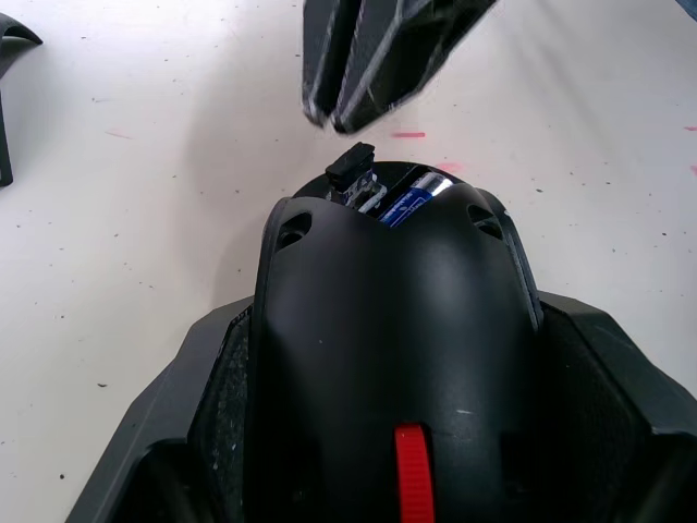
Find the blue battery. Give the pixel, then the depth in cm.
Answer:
(412,196), 9.8 cm

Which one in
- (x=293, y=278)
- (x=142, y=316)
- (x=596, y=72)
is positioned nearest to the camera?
(x=293, y=278)

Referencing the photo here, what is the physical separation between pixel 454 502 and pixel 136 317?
0.09m

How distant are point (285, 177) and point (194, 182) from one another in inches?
1.15

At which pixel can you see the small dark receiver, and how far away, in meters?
(351, 166), 0.100 meters

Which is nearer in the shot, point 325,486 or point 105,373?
point 325,486

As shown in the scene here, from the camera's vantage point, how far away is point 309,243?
9.3cm

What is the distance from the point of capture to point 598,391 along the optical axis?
0.213 ft

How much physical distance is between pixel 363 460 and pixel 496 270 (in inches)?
1.78

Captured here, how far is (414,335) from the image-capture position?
0.08 metres

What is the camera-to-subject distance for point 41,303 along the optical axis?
112 millimetres

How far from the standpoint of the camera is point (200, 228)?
12.6cm

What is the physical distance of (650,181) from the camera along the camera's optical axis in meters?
0.14

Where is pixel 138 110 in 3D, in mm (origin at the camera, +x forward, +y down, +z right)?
(158, -57, -78)

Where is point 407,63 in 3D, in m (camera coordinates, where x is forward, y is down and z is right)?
(0.081, -0.038, 0.011)

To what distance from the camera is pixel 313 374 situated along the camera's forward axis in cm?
7.5

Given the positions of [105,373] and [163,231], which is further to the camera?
[163,231]

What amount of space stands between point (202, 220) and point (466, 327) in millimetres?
85

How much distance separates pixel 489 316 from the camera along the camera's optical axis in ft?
0.27
